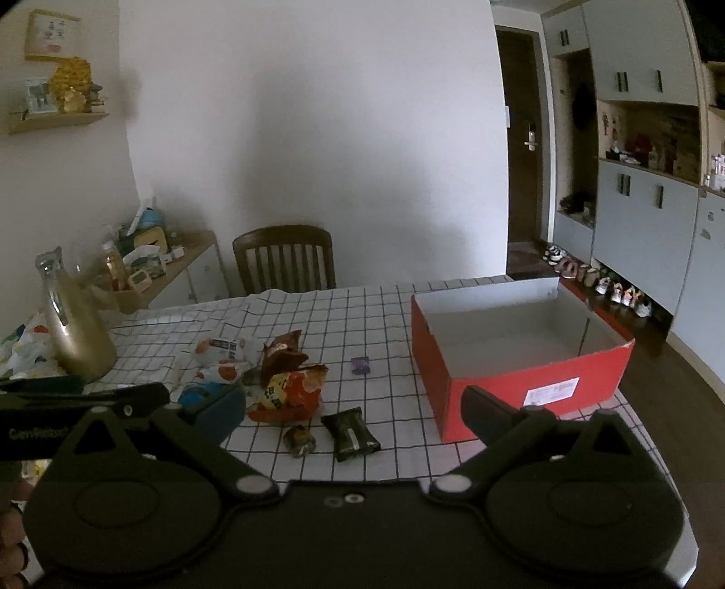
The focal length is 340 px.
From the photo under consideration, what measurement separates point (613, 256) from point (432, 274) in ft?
5.331

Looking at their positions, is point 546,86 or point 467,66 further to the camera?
point 546,86

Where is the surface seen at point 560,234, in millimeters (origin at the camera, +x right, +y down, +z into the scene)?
(1865, -675, 2621)

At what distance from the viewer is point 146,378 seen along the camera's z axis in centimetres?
55.8

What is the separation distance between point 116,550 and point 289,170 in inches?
53.93

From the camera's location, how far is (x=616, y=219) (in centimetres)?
178.6

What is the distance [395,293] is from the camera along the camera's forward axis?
29.71 inches

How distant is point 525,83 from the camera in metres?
2.263

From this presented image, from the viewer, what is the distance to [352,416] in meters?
0.419

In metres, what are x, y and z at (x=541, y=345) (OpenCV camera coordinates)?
(0.322, 0.063, 0.521)

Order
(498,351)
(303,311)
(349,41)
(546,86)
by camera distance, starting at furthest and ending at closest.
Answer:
(546,86) > (349,41) > (303,311) > (498,351)

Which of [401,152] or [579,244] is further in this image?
[579,244]

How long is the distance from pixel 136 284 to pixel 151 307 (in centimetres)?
10.0

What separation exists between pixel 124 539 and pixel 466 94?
4.777 ft

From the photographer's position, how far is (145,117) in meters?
1.083

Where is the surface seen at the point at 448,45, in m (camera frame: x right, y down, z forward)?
(0.362, -1.036, 0.989)

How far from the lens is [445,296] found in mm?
517

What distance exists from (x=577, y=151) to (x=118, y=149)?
3389 millimetres

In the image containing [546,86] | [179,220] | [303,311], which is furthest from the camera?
[546,86]

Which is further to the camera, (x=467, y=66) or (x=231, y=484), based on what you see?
(x=467, y=66)

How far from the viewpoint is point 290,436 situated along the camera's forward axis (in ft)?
1.290

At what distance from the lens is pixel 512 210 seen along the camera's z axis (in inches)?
111.68

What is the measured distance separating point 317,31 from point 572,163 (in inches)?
101.73
